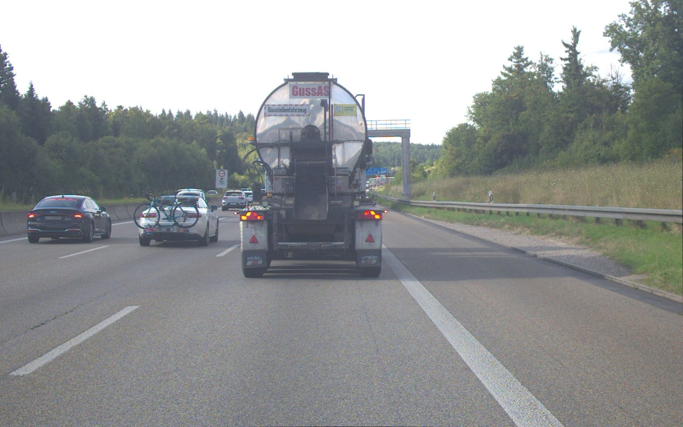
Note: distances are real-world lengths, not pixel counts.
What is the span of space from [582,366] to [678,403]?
1.93 meters

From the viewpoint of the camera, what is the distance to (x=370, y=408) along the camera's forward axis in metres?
8.57

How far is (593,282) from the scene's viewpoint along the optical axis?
19.9 m

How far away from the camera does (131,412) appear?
841 centimetres

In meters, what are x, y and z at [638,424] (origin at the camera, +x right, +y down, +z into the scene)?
(1.97, 1.41, 8.02)

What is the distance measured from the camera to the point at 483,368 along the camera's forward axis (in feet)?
34.7

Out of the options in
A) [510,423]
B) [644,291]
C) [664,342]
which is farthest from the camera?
[644,291]

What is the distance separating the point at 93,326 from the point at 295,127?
818cm

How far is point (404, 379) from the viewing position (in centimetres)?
995

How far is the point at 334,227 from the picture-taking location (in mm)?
20612

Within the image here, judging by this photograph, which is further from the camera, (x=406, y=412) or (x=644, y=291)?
(x=644, y=291)

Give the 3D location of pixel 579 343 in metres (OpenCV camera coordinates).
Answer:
(2.40, 1.34, 12.19)

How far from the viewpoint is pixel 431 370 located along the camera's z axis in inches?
410

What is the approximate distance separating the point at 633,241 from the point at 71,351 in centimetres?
1950

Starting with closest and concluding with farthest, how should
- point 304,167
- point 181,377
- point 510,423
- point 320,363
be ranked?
1. point 510,423
2. point 181,377
3. point 320,363
4. point 304,167

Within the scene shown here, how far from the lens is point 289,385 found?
953 cm

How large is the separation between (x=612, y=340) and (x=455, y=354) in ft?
6.74

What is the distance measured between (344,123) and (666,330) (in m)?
9.00

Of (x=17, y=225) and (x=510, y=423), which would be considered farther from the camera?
(x=17, y=225)

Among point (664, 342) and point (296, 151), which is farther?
point (296, 151)

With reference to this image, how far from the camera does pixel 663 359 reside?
11027mm

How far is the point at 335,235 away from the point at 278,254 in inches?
45.4

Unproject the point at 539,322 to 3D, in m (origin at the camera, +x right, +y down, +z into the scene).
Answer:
(2.33, 1.31, 14.20)
